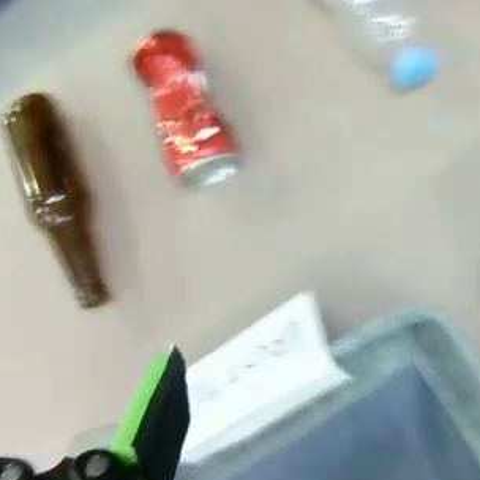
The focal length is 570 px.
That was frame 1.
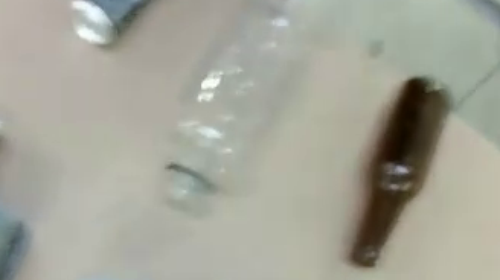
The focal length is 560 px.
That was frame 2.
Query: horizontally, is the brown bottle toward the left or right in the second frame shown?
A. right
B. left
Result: A.
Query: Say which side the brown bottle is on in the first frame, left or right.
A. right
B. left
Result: B.
